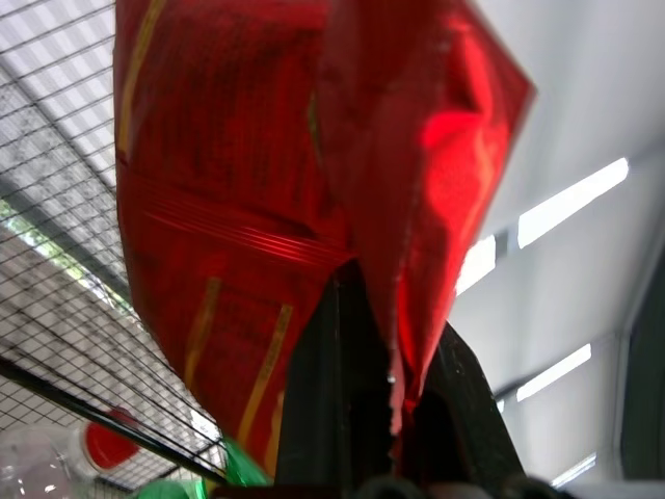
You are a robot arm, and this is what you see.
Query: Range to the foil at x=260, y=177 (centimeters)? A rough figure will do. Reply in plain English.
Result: Roughly 11 cm.
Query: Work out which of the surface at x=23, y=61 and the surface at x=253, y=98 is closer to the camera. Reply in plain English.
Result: Should be the surface at x=253, y=98.
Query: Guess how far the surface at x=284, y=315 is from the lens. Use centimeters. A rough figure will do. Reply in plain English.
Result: 11 cm or so.
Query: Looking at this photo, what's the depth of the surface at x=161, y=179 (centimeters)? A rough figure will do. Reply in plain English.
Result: It's 12 cm away.
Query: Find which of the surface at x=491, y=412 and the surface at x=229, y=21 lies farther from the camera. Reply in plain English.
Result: The surface at x=229, y=21, it's more distant.
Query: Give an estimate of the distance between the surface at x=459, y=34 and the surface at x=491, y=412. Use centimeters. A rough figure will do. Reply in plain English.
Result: Just about 6 cm.
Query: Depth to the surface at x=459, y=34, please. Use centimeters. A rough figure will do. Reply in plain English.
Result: Around 7 cm.
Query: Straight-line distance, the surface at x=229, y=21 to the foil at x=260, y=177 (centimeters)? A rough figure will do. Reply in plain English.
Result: roughly 4 cm
